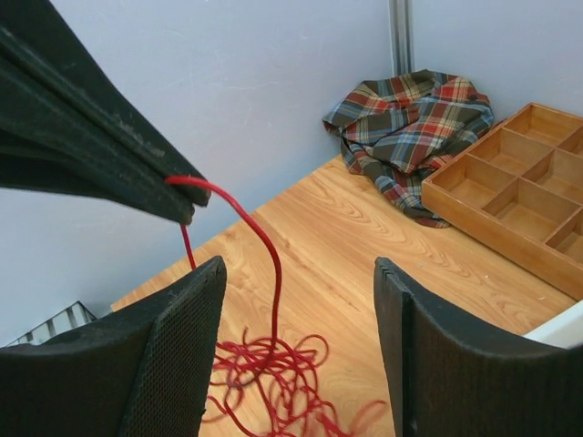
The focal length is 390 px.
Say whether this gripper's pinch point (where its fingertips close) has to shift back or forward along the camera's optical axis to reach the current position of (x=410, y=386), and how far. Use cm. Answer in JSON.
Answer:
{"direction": "back", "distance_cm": 6.0}

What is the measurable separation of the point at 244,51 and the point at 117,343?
59.5 cm

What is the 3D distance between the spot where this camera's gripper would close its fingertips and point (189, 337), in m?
0.055

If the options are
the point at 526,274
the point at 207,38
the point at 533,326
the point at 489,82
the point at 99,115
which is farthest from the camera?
the point at 489,82

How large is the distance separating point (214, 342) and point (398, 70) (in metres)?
0.782

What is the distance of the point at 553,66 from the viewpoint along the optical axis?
0.560 metres

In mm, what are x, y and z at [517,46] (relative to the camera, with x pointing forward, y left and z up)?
(588, -356, 270)

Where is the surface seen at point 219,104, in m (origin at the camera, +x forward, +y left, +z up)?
(0.611, 0.111, 0.176)

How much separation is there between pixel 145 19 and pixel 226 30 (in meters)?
0.112

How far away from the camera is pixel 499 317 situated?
1.422 feet

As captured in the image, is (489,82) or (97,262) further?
(489,82)

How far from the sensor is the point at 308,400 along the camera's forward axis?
0.423 meters

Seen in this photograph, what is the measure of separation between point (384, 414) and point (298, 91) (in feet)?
1.702

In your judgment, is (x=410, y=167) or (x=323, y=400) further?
(x=410, y=167)

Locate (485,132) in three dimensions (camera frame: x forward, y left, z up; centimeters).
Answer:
(64.2, -33.0, 14.6)

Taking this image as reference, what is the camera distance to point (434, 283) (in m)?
0.486

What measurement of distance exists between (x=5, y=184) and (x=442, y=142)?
593 millimetres

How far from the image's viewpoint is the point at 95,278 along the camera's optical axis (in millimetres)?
625

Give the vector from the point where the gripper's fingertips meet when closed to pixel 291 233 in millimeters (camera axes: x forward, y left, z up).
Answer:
(469, 2, -5)

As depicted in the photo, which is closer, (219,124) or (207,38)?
(207,38)

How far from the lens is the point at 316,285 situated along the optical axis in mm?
533

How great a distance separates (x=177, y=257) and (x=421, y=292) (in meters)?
0.633

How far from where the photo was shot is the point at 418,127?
2.096 ft

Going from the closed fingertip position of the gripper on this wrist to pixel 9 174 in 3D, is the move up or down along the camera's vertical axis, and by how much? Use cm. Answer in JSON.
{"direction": "up", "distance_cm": 3.2}

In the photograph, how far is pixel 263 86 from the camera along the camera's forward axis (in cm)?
64.0

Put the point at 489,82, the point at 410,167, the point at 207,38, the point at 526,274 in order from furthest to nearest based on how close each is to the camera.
the point at 489,82, the point at 410,167, the point at 207,38, the point at 526,274

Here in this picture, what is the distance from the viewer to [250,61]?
610 millimetres
